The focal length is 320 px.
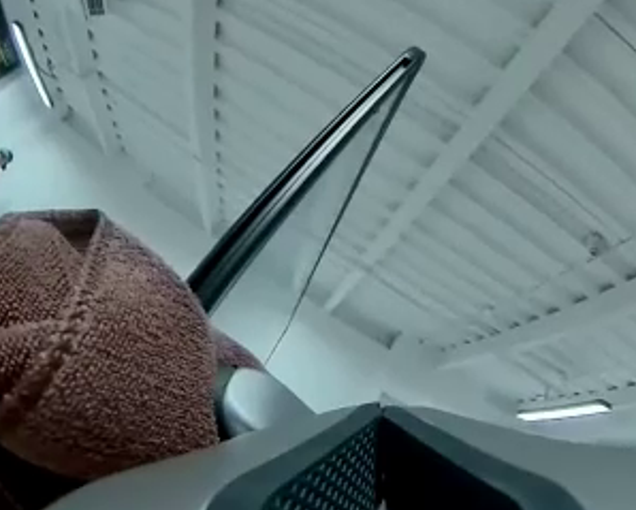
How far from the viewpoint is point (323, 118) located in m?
1.886

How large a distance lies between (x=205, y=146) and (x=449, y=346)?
10.555 feet

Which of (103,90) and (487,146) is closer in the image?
(487,146)

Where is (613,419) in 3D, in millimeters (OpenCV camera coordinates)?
(3088, 1887, 2395)

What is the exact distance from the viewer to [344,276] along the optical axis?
3284 millimetres

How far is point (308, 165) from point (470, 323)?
3053 mm

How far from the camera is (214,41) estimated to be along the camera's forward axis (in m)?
1.848

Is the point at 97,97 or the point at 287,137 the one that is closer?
the point at 287,137

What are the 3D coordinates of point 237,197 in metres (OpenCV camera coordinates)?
(-0.824, -0.579, 3.291)

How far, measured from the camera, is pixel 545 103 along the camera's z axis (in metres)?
1.086

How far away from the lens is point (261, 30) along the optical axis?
161.9 cm

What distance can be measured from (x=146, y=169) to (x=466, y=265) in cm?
397.5

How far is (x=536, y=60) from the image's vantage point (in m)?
0.912

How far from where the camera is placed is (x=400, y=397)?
342.2 cm

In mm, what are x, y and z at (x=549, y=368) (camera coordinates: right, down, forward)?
(2304, 1211, 2673)

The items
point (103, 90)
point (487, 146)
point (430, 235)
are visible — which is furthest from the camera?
point (103, 90)

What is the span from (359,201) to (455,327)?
66.59 inches

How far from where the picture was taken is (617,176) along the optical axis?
1.088 metres

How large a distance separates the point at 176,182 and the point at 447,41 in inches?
136.91

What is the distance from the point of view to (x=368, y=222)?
2.440 m

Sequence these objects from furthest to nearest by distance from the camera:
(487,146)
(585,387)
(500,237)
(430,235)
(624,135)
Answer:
(585,387)
(430,235)
(500,237)
(487,146)
(624,135)

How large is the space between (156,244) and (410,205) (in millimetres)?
3002

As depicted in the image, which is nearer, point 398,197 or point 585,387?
point 398,197
